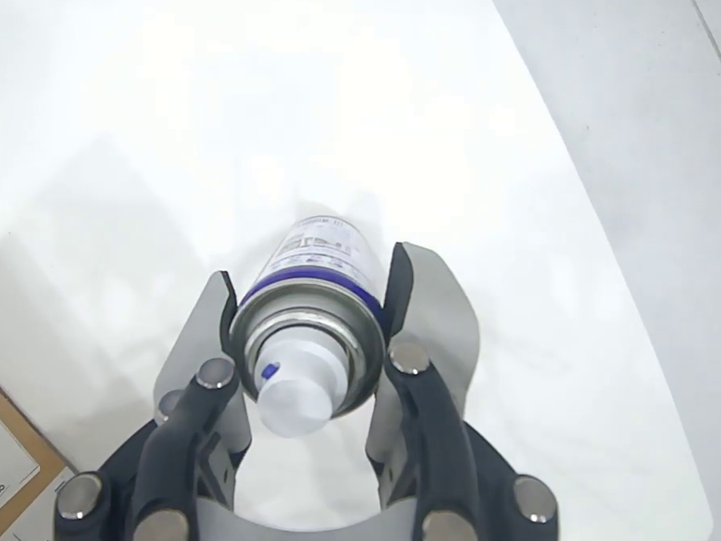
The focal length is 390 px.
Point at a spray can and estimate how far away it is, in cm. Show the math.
Location: (315, 315)
Edge pixels: (231, 329), (378, 322)
Size in pixels = √((378 - 231)² + (329 - 322)²) = 147 px
Physical size ≈ 3.7 cm
Distance = focal length · physical size / size in pixels = 390 · 3.7 / 147 = 9.8 cm
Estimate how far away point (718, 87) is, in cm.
62.0
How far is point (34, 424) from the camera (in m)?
0.268
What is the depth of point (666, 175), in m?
0.681
